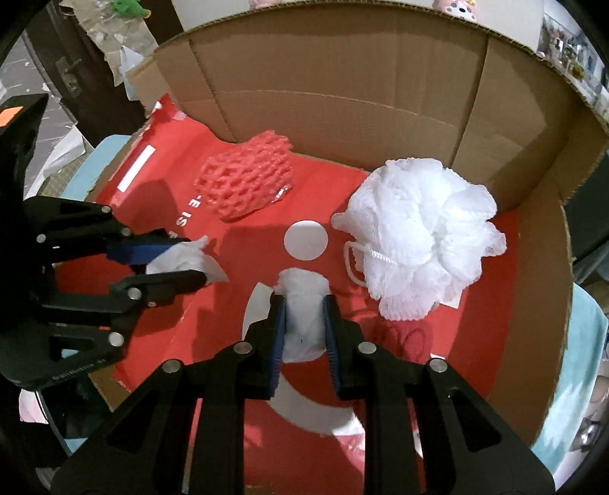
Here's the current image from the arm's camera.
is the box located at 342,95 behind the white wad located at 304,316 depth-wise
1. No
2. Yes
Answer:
2. Yes
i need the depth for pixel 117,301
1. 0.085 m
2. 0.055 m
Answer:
1. 0.085 m
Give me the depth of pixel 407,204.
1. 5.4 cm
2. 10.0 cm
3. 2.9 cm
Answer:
2. 10.0 cm
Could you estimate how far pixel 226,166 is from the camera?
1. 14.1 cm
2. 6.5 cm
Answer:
1. 14.1 cm
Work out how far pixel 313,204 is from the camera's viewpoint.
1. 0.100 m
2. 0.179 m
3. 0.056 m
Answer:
2. 0.179 m
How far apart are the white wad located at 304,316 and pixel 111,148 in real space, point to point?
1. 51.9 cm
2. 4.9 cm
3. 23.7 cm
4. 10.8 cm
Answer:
1. 51.9 cm
